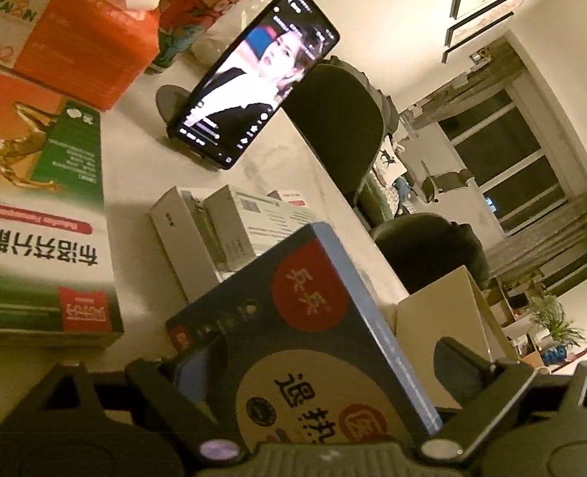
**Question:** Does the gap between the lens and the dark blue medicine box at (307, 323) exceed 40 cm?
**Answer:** no

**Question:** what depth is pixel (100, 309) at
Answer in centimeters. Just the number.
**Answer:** 15

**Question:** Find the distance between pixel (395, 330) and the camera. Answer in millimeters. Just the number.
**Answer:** 462

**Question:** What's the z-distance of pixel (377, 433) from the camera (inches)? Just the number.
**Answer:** 6

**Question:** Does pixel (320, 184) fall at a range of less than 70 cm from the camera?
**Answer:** yes

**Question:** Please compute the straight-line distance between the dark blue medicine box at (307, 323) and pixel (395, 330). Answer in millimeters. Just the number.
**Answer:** 342

